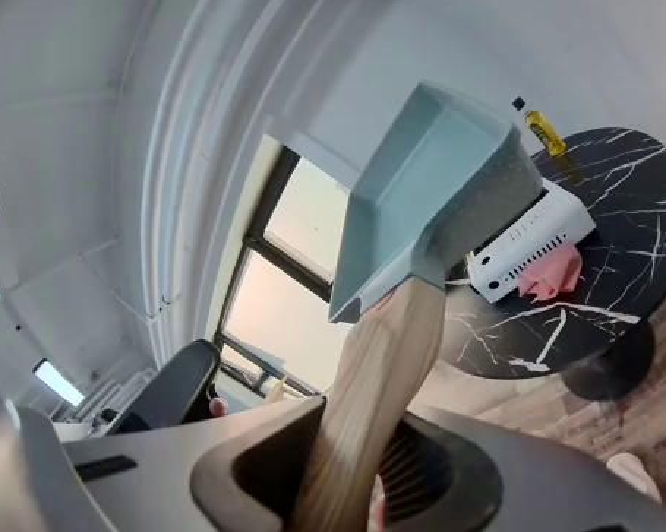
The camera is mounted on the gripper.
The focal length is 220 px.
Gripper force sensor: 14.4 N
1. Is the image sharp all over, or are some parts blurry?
Most of the image is fairly clear, but the lower left corner is blurry.
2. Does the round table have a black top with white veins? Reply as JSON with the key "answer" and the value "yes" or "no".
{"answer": "yes"}
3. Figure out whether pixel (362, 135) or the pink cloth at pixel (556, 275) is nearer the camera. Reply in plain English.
Comparing how far the pink cloth at pixel (556, 275) and pixel (362, 135) are from the camera, the nearer is the pink cloth at pixel (556, 275).
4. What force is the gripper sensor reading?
The gripper force sensor reads 14.4 N.
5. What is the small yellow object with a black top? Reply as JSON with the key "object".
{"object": "bottle"}
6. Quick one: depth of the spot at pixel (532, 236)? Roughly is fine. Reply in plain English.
From the viewpoint of this photo, the spot at pixel (532, 236) is 1 ft away.
